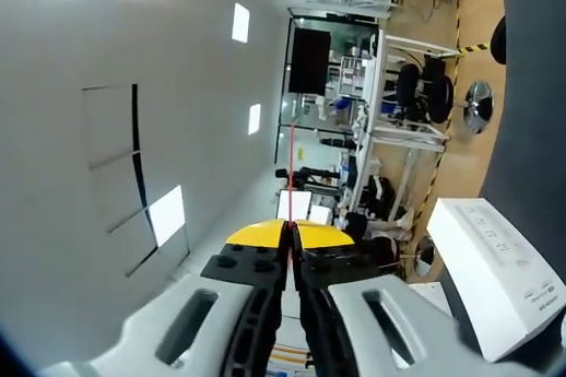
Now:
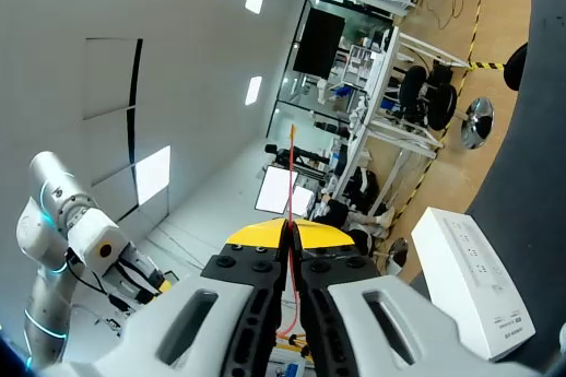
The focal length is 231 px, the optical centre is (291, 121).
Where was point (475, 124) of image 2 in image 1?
[476, 108]
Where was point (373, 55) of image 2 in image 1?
[364, 62]
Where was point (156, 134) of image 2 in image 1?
[165, 176]
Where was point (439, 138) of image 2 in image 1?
[444, 130]
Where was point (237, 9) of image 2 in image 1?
[224, 41]
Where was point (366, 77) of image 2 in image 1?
[361, 85]
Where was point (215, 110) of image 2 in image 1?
[220, 144]
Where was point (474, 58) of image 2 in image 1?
[463, 44]
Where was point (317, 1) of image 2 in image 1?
[301, 20]
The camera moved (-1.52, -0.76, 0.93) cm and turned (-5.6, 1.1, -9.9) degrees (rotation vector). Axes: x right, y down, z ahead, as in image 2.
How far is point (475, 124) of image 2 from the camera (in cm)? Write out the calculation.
In image 1: (476, 108)
Lens distortion: too large to triangulate
Estimated depth ~ 122.2 cm
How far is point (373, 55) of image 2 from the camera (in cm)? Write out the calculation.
In image 1: (364, 62)
Lens distortion: too large to triangulate
Estimated depth ~ 185.8 cm
